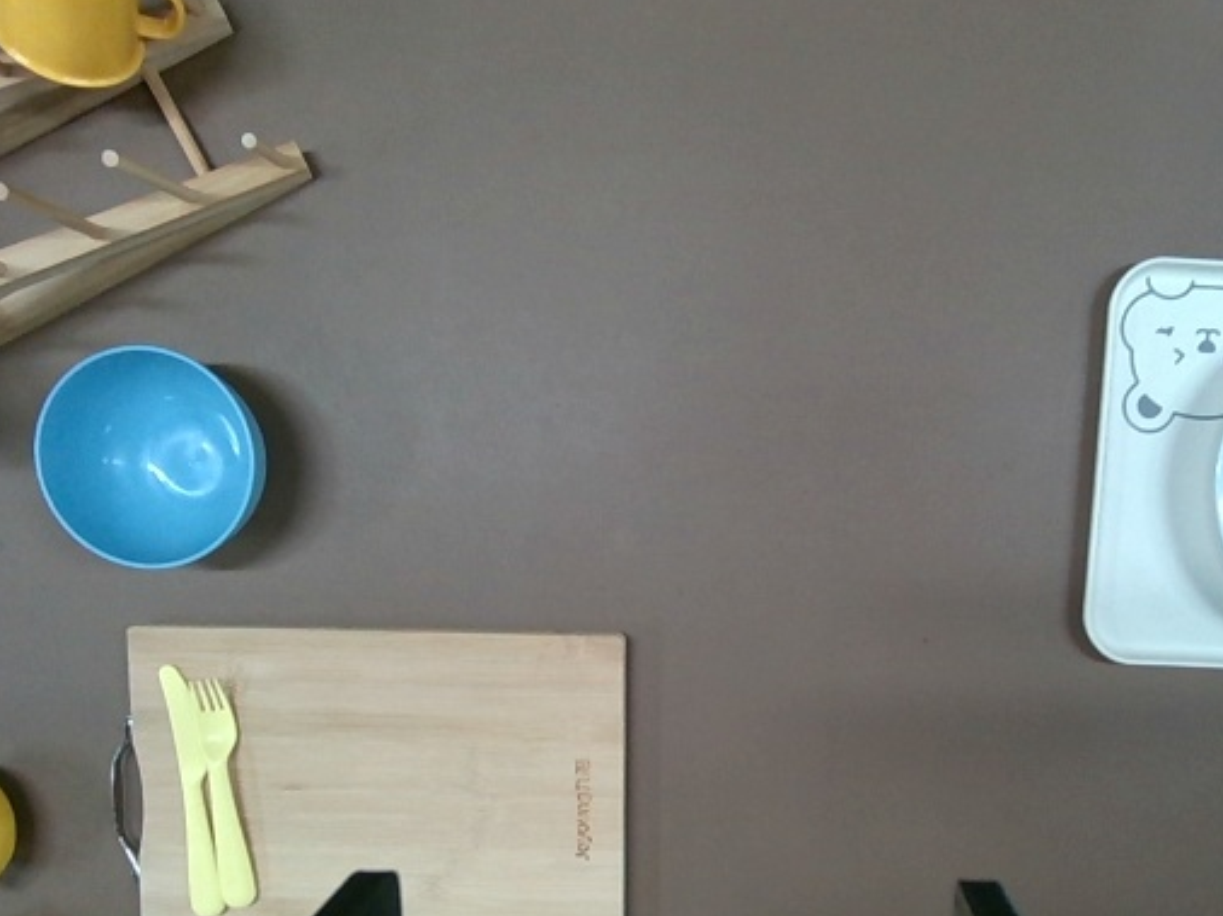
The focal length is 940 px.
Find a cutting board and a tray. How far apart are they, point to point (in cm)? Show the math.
Cutting board: at (448, 760), depth ≈ 62.6 cm
Tray: at (1195, 325), depth ≈ 61.3 cm
Difference in the image plane ≈ 57.3 cm
Depth difference = 62.6 - 61.3 = 1.3 cm
Straight-line distance = √(difference in the image plane² + depth difference²) = √(57.3² + 1.3²) = 57.3 cm
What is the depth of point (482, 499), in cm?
62.3
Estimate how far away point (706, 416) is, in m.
0.619
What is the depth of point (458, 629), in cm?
63.0
